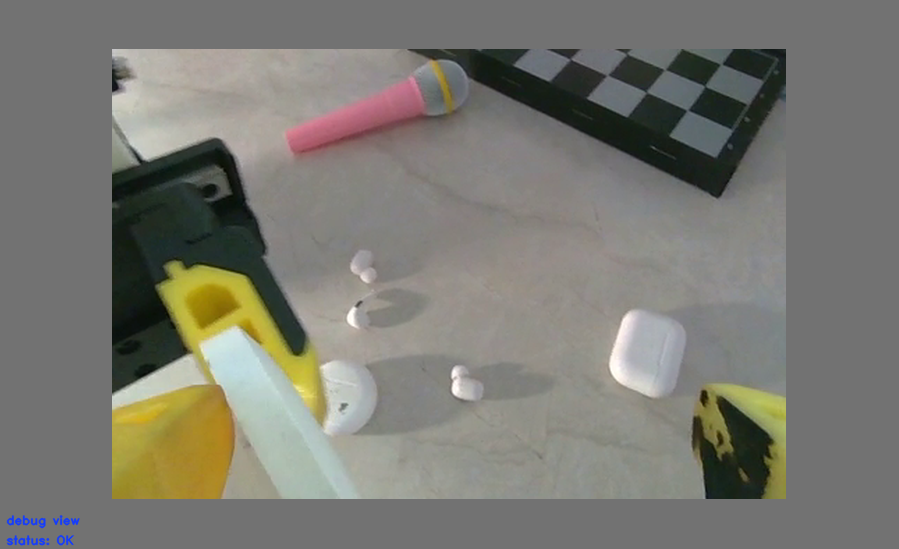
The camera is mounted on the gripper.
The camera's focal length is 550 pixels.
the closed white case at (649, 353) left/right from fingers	129 millimeters right
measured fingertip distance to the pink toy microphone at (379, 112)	440 millimeters
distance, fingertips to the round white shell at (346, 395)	284 millimeters
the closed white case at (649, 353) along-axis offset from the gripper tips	220 millimeters
